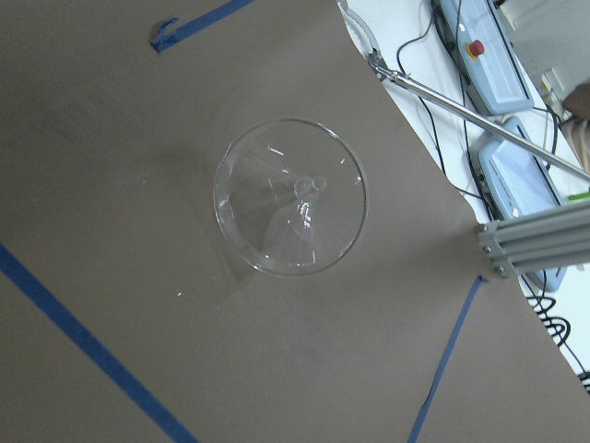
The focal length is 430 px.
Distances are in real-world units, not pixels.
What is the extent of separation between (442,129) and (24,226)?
0.661 metres

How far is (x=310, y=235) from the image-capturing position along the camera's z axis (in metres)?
0.375

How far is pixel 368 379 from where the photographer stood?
0.375 metres

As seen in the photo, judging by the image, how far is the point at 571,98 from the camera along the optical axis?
1.470 meters

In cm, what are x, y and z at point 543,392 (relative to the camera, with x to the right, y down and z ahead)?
(31.1, 21.2, 53.4)

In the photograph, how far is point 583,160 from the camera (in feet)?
4.554

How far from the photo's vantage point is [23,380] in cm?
23.3

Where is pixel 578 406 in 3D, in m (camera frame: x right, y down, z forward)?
(0.385, 0.249, 0.577)

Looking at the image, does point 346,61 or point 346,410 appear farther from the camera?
point 346,61

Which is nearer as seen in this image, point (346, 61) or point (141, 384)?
point (141, 384)

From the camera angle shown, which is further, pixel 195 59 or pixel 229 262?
pixel 195 59

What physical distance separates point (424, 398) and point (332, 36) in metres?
0.381

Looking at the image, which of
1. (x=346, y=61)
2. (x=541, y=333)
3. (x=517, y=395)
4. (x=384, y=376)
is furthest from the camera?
(x=541, y=333)

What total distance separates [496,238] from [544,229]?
0.178ft

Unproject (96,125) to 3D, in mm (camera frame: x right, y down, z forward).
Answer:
(-135, -66, 290)

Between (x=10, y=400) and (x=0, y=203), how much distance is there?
0.109 m

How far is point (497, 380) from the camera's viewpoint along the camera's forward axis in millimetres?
483

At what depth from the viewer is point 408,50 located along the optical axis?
74.3cm

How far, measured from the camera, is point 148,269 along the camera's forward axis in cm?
28.7

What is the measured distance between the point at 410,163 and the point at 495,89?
478mm

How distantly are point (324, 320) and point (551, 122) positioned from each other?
0.981 m

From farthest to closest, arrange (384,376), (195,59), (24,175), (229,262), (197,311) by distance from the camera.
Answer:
(384,376) → (195,59) → (229,262) → (197,311) → (24,175)

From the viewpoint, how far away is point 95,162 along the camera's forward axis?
0.283 m
